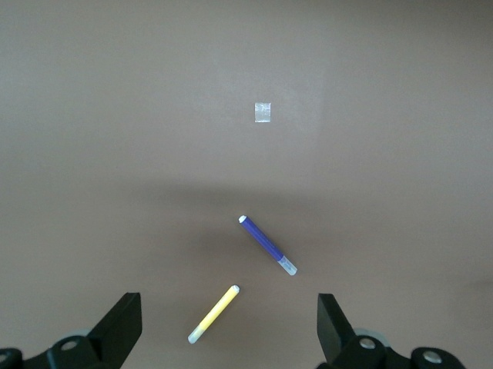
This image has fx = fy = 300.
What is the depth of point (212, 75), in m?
0.46
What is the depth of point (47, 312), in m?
0.53
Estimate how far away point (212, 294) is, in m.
0.52
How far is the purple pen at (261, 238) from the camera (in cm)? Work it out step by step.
Physical span ~ 13.5 cm
Endpoints: (241, 217), (295, 273)
Span in pixels = sqrt((295 - 241)**2 + (273 - 217)**2) = 78 px
Depth = focal length * physical span / span in pixels = 300 * 13.5 / 78 = 51.9 cm
